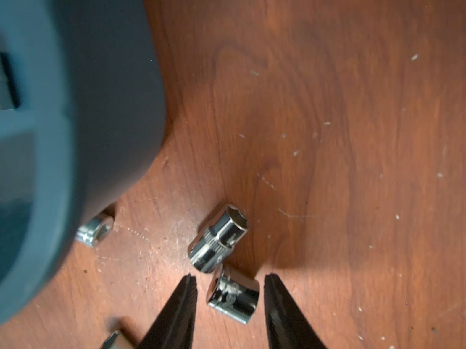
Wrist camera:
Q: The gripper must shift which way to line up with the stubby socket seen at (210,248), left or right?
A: left
